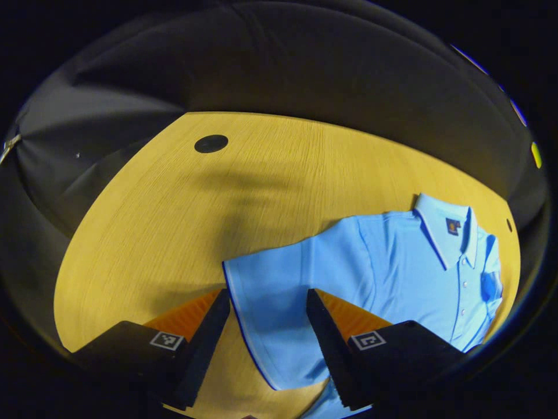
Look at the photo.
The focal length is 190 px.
(1) Measure the straight-line distance from the light blue polo shirt at (396,273) to point (288,167). Give it in mm.
Solution: 191
(2) How far into the scene is the wooden table at (199,215), counting from the camera? Give it in mm.
Solution: 185
(3) Looking at this photo, what's the depth of the light blue polo shirt at (396,273)? Give it in mm.
Solution: 149
(4) How far is point (167,301) away from the wooden table at (199,215)? Give it in mm.
Solution: 105
(5) How far is point (136,288) from me, looking through this camera? Give it in mm.
Solution: 126
(6) For this image, determine the depth of point (326,285). Give it in mm.
Solution: 147
(7) distance from camera to point (281,219)? Give it in mm.
Solution: 189
